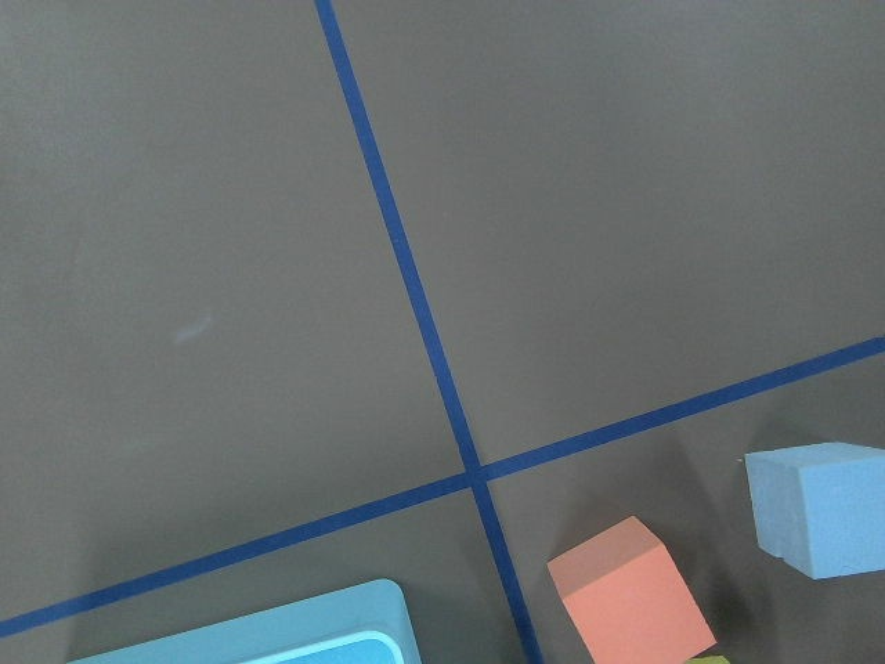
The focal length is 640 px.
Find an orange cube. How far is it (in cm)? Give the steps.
Pixel: (629, 588)
Edge pixels: (579, 632), (680, 576)
Size in pixels = sqrt((680 - 579)^2 + (632 - 576)^2) = 115 px
True size ≈ 6.0 cm
Distance = focal length * true size / size in pixels = 640 * 6.0 / 115 = 33.4 cm
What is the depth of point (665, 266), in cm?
39.8
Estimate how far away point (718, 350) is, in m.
0.398
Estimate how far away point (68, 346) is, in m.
0.396
